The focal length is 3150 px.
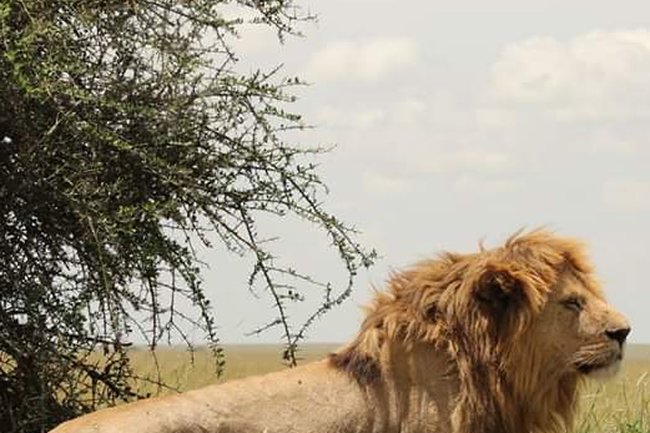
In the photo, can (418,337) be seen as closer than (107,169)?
Yes

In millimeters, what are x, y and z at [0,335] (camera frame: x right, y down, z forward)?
(-1434, 524, 13946)

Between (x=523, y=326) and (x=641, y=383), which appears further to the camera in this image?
(x=641, y=383)

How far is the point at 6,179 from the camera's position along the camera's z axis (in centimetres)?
1385

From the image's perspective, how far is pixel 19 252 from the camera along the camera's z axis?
14.1 meters

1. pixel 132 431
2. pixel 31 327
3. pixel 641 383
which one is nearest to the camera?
pixel 132 431

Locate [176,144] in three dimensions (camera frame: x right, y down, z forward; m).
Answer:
(-0.68, -0.33, 14.36)

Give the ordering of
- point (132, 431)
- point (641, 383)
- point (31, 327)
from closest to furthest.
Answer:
point (132, 431) → point (31, 327) → point (641, 383)

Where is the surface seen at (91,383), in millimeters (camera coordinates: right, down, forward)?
(-1116, 800, 15073)

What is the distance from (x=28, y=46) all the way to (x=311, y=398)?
8.95 feet

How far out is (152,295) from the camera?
1465cm

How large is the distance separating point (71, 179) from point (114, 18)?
1056mm

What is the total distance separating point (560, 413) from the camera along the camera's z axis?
40.7 ft

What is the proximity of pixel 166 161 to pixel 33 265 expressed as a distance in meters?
0.81

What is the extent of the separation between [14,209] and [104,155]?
0.63 metres

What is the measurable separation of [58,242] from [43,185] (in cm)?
60

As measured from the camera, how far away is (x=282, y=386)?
432 inches

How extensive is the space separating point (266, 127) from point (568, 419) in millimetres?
3025

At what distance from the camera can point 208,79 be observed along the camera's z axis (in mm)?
14921

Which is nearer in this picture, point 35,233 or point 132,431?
point 132,431

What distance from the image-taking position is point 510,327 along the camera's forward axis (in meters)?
12.0

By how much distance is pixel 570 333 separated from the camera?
1215 cm

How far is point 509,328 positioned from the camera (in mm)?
11981
